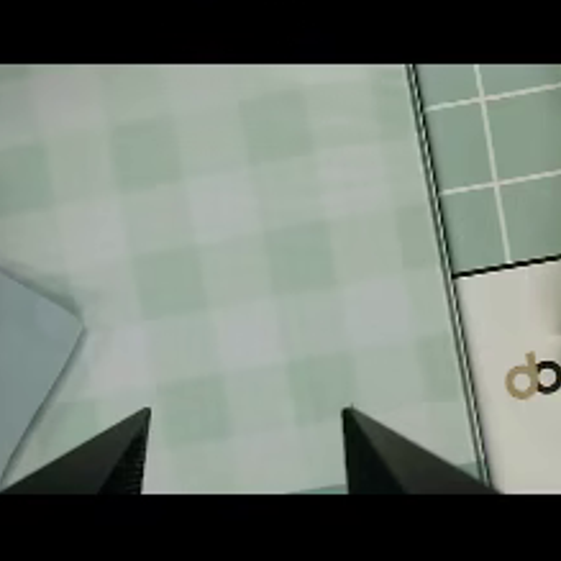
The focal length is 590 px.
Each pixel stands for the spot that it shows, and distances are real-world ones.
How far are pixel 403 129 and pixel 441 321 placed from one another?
0.120 m

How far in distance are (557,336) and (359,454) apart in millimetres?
246

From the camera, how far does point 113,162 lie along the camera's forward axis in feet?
1.184

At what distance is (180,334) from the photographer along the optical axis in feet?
1.178

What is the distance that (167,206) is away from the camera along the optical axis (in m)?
0.362

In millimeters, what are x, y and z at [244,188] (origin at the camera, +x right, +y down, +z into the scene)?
(-22, -57, 365)

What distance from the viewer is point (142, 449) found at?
0.578 feet

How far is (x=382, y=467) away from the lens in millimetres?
155

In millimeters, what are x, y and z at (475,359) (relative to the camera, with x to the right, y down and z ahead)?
(120, 49, 371)

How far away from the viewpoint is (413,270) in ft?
1.207

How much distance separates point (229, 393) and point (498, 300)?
0.575 feet

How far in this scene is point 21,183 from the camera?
35.8cm

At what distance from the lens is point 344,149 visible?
1.208 feet

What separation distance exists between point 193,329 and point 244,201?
8.5cm

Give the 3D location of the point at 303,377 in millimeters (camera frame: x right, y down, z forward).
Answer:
(14, 60, 363)

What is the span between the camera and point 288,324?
363mm

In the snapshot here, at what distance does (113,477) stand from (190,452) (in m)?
0.219

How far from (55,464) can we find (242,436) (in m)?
0.228
